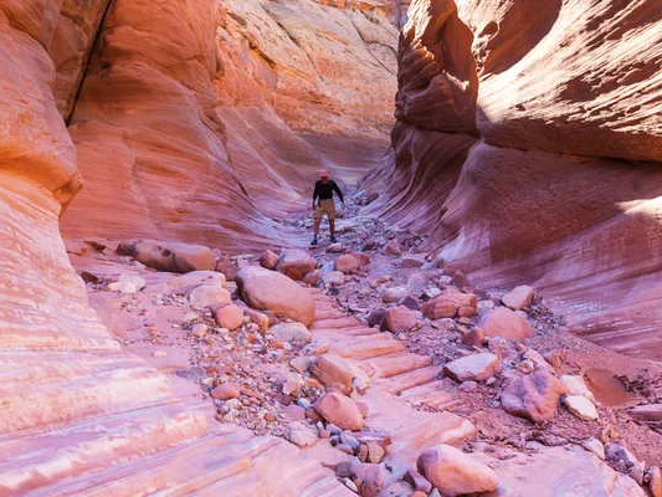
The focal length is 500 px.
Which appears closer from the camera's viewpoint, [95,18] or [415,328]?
[415,328]

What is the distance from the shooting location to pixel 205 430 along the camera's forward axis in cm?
229

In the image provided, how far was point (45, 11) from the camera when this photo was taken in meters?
5.90

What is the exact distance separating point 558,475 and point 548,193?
4.14 m

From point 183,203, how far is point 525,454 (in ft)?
22.3

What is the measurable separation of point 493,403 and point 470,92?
7.14 meters

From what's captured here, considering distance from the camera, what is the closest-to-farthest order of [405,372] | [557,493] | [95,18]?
[557,493]
[405,372]
[95,18]

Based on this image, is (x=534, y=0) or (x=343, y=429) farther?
(x=534, y=0)

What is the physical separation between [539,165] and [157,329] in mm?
5241

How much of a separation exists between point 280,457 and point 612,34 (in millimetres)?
5346

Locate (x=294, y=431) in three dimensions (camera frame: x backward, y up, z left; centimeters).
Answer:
(-280, -104, 20)

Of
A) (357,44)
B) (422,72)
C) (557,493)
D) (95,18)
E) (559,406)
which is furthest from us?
(357,44)

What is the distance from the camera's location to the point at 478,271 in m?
7.04

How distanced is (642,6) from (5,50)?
5.96m

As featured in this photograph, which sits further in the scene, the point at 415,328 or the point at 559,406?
the point at 415,328

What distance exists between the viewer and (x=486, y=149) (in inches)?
310

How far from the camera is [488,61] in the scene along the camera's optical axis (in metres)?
7.84

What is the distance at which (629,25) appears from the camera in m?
4.99

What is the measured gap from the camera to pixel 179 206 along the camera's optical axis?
836 cm

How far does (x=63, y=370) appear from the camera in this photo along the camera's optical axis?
2077 millimetres

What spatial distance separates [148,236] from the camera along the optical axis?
24.3 feet

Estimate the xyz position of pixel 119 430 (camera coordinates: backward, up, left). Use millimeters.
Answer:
(-1893, -696, 807)

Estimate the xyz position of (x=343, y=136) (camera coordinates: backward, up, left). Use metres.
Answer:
(-23.44, 5.32, -0.59)
